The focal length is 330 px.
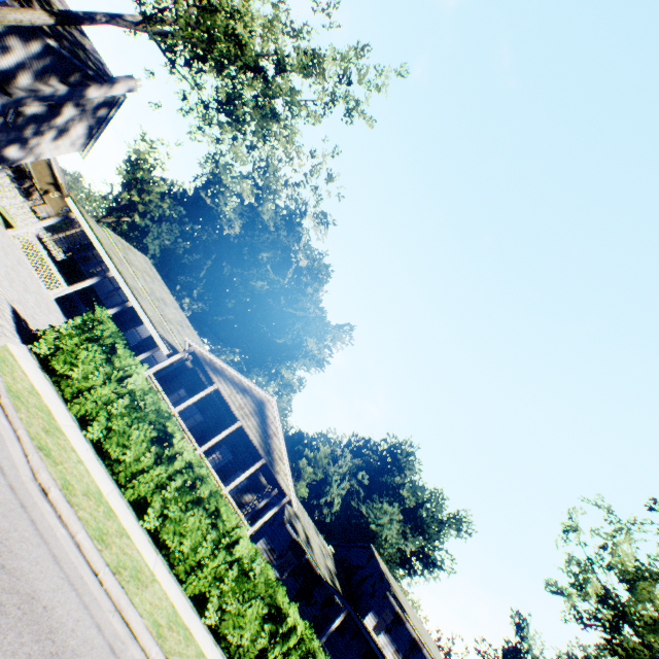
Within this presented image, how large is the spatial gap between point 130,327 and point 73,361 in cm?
1594

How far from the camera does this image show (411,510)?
49844mm

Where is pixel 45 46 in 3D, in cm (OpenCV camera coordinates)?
(-1828, -1822, 2123)

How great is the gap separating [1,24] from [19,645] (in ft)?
71.7

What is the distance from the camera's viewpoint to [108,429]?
314 inches

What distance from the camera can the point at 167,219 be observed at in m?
46.8

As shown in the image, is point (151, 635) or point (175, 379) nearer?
point (151, 635)

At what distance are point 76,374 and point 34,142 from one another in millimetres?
29627

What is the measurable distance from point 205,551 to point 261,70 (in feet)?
75.9

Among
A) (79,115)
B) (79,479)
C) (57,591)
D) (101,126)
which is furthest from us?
(101,126)

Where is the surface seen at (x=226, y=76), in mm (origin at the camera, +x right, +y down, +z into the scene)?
(-7302, -17837, 23250)

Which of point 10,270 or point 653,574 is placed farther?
point 653,574

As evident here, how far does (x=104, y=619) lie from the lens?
4.16 m

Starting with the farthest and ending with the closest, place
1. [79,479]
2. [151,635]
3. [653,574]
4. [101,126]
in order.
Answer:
[101,126], [653,574], [79,479], [151,635]

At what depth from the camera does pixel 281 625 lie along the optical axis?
29.9 feet

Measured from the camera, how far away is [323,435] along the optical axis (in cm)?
5047

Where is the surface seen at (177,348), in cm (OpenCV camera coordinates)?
(-983, 123, 2133)

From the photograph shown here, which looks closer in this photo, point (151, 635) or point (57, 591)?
point (57, 591)

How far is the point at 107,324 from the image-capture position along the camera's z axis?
8.55 meters

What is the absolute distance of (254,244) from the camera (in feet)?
160

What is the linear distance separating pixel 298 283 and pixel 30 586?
168 feet

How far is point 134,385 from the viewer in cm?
835

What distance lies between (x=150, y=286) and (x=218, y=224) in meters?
30.4
